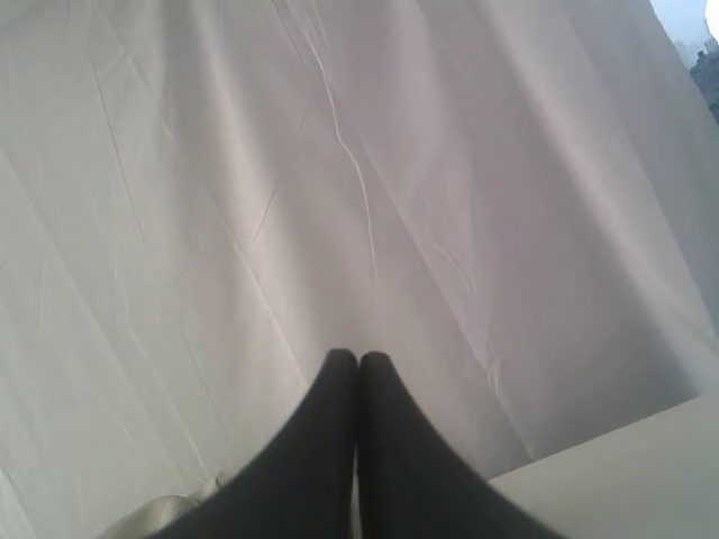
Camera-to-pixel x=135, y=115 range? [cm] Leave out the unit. 75.0
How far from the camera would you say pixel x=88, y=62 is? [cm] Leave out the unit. 75.6
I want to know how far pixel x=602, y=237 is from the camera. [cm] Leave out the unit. 70.1
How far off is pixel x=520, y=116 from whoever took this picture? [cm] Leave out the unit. 70.4
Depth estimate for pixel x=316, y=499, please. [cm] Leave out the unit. 6.6
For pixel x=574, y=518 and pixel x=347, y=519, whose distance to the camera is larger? pixel x=574, y=518
